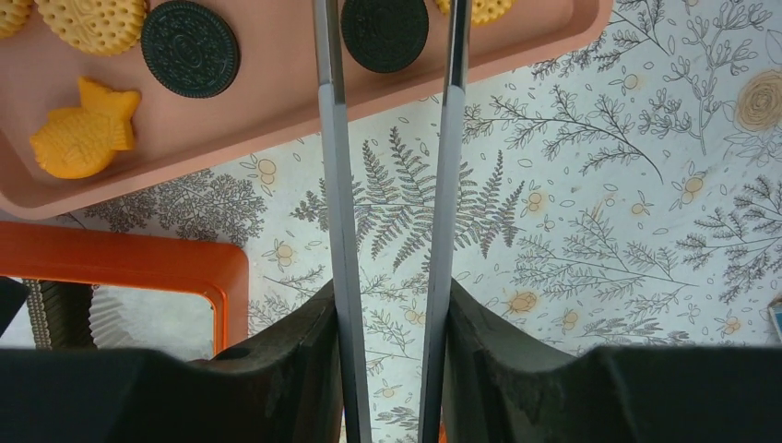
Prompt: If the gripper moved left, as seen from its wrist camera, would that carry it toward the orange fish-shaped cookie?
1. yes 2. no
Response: 1

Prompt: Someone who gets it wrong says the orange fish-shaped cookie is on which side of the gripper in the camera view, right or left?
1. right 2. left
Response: 1

